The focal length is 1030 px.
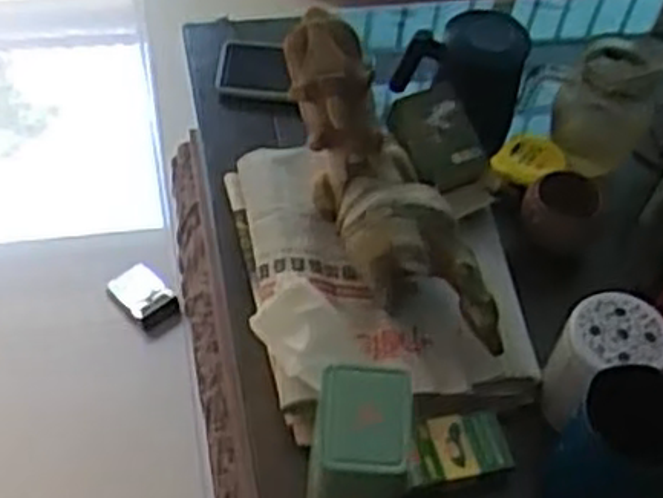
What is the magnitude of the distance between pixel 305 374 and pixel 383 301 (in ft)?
0.364

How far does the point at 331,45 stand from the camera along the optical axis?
829mm

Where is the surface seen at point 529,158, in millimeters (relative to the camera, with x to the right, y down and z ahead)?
(198, -90, 1042)

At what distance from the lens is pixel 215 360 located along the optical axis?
3.797 ft

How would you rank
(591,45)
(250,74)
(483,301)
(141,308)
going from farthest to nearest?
(141,308) > (250,74) > (591,45) > (483,301)

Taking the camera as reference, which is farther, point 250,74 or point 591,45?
point 250,74

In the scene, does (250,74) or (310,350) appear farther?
(250,74)

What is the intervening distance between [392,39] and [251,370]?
1.536 ft

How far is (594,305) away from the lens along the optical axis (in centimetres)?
83.3

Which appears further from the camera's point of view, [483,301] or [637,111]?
[637,111]

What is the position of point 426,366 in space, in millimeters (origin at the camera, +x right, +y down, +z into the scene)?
(79, 99, 861)

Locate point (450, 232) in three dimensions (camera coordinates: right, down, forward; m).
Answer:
(0.098, -0.014, 0.850)

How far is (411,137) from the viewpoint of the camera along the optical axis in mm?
960

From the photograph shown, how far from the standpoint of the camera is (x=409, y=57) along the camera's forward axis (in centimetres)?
105.3

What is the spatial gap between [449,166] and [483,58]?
12.9 centimetres

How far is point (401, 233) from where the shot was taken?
830mm

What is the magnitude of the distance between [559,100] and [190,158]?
475mm

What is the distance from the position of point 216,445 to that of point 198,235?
0.915ft

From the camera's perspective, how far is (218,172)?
1.003m

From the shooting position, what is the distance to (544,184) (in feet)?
3.243

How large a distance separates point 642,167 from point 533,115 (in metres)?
0.129

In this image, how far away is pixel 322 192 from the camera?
0.935m

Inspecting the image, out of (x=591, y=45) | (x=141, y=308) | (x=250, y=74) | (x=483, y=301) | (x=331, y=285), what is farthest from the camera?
(x=141, y=308)
